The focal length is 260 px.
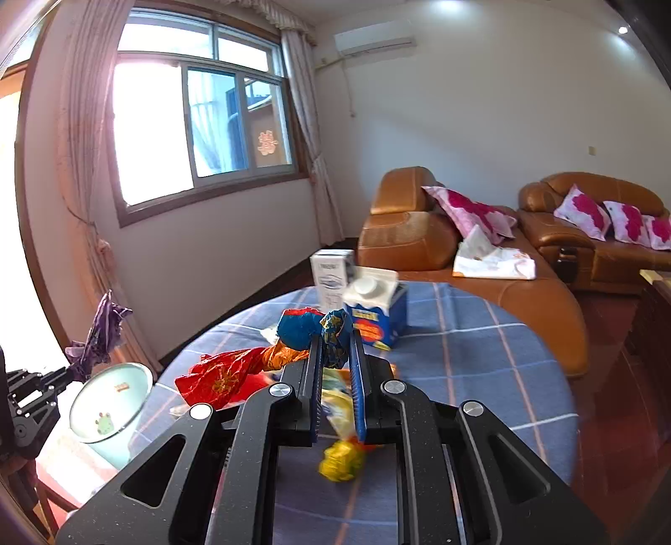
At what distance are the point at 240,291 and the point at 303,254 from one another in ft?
2.755

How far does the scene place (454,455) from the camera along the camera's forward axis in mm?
54

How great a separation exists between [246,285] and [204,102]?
4.623ft

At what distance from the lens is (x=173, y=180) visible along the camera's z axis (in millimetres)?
1275

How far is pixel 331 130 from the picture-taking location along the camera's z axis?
95.91 inches

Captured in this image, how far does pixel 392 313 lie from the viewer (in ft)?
1.130

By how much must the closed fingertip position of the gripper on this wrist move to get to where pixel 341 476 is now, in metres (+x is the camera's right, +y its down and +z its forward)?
(0.008, 0.143, 0.051)

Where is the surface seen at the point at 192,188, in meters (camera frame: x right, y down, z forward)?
(-0.862, -0.536, 1.381)

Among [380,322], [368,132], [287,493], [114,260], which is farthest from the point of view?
[368,132]

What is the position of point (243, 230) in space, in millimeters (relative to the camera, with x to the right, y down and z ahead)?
(-632, -322, 1769)

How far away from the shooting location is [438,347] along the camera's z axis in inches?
13.13

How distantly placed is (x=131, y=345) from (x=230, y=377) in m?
1.189

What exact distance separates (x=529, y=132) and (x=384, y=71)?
5.029ft

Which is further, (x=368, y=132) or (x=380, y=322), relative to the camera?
(x=368, y=132)

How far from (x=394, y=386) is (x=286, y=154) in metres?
2.555

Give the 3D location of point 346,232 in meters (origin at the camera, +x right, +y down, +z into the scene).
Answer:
(0.165, -0.473, 2.821)

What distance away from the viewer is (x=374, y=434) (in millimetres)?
61

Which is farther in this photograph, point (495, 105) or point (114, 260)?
point (495, 105)

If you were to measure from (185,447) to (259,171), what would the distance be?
2152 mm

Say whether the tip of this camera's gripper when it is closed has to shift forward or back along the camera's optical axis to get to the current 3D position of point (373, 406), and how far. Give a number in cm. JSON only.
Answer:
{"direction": "back", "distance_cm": 6.1}

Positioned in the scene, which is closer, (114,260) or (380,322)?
(380,322)

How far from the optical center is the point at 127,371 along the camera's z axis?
383mm

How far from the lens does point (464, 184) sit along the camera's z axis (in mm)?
2127

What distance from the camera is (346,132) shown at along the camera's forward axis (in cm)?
239.7

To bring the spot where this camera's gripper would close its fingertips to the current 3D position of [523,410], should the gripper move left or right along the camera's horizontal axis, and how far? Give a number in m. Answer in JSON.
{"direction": "right", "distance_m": 0.204}

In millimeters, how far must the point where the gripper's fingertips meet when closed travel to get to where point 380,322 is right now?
232

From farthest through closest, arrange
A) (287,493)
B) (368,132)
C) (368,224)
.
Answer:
(368,132), (368,224), (287,493)
